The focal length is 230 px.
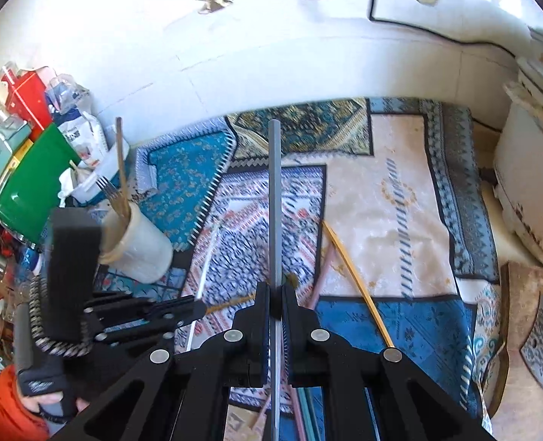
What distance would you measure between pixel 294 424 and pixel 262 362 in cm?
18.8

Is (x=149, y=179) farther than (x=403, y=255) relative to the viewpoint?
Yes

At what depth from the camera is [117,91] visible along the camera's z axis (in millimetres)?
360

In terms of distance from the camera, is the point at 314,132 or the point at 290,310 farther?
the point at 314,132

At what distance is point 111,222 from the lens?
28.1 cm

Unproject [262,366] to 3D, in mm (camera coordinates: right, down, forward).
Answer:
(-3, 48, 66)

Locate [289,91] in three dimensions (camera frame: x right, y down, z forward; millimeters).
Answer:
(29, -208, 335)

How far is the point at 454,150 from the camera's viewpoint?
253 millimetres

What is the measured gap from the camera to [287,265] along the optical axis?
268 mm

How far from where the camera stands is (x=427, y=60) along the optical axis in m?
0.218

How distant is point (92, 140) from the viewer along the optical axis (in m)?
0.346

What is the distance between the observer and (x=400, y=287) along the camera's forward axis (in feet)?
0.718

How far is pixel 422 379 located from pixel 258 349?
0.185 feet

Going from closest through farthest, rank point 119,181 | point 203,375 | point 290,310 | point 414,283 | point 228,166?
1. point 203,375
2. point 290,310
3. point 414,283
4. point 228,166
5. point 119,181

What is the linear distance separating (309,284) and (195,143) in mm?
367

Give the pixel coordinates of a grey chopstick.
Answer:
[273,194]

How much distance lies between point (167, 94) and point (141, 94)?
6.5 cm

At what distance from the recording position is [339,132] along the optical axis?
0.360 m
